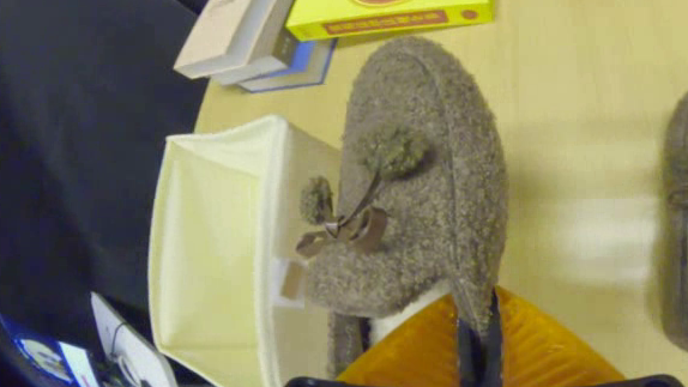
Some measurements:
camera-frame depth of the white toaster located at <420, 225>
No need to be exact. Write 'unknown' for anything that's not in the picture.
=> unknown
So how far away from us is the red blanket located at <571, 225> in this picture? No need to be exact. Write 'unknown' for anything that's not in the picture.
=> unknown
